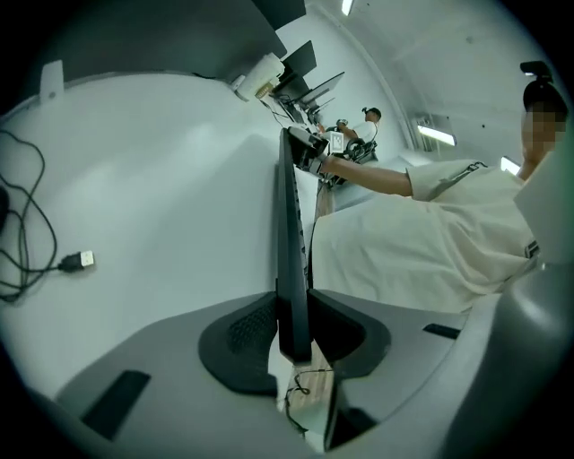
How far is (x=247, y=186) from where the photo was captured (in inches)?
10.10

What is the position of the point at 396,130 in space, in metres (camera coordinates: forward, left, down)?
(2.680, -2.949, -2.637)

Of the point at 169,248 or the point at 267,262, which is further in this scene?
the point at 267,262

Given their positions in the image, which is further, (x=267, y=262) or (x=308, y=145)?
(x=308, y=145)

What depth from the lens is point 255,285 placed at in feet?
0.620

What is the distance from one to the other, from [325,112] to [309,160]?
146.89 inches

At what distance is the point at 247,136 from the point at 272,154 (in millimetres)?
97

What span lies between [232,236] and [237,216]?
0.119 ft

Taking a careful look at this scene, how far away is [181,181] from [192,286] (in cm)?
13.6

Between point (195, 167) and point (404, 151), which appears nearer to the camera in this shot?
point (195, 167)

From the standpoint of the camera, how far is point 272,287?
0.212 meters

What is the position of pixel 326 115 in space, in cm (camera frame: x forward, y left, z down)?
(284.2, -93.3, -284.0)

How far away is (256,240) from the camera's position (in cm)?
22.6

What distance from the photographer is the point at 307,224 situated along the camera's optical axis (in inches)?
15.67

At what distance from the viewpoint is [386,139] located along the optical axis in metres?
2.891

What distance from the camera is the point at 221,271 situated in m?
0.159

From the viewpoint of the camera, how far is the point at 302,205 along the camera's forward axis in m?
0.425

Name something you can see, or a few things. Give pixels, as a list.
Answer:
- keyboard (289,234)
